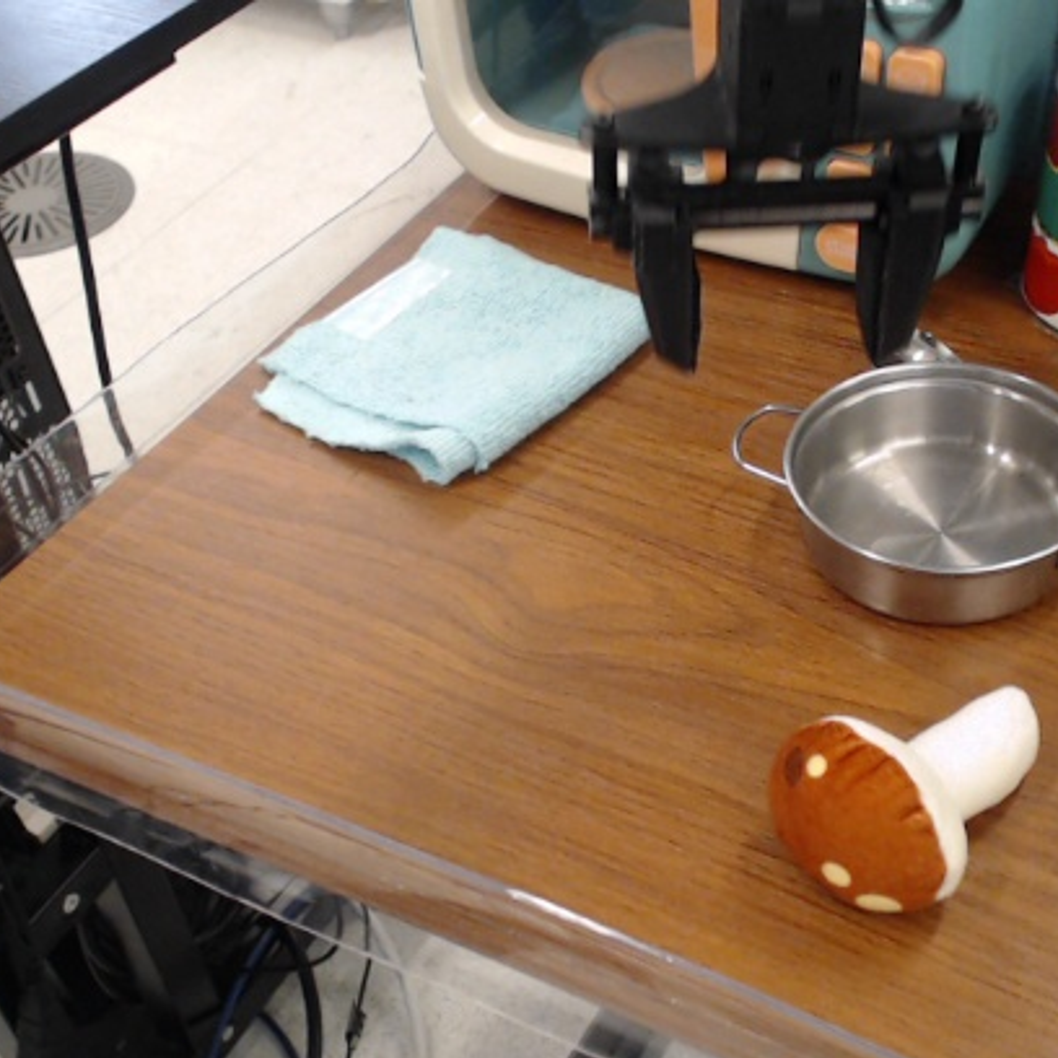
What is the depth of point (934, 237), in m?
0.401
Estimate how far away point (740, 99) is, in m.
0.371
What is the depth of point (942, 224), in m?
0.398
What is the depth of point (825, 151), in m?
0.381
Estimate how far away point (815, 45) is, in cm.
36.1
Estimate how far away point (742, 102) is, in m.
0.371
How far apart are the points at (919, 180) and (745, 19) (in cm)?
6.5
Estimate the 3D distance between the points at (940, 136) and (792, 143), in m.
0.038
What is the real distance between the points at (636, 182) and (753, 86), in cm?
3.9
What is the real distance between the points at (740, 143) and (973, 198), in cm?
6.6
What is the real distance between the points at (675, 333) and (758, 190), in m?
0.042
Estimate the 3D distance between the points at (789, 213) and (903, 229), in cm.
2.9
